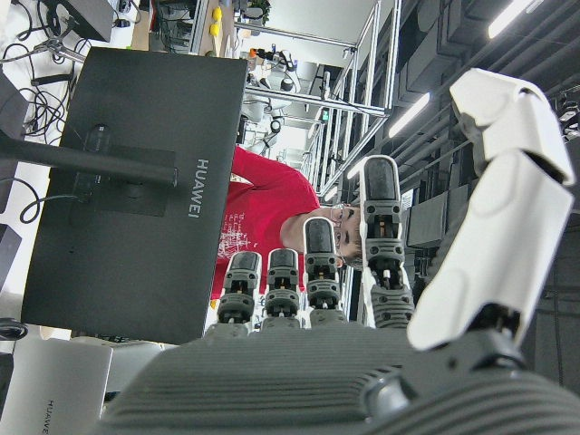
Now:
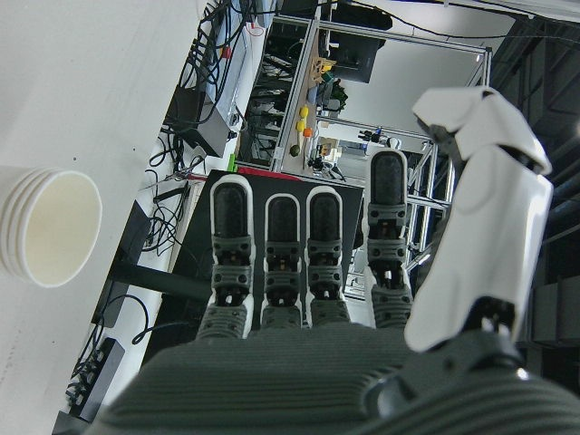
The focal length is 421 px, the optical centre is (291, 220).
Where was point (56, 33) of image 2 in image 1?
out of view
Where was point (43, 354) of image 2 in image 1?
out of view
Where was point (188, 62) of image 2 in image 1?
out of view
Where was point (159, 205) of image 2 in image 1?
[40, 89]
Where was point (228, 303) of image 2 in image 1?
moved
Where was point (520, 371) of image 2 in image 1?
on the gripper
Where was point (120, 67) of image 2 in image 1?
out of view
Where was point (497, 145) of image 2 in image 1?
moved
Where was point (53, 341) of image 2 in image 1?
out of view
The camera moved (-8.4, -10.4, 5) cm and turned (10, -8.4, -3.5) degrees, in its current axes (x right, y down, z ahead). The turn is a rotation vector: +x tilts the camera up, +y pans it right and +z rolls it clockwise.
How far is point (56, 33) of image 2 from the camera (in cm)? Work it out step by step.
Same point in image 1: out of view, so can't triangulate
Estimated depth ~ 40.3 cm
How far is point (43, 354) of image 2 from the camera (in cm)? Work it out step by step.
Same point in image 1: out of view, so can't triangulate
Estimated depth ~ 48.0 cm
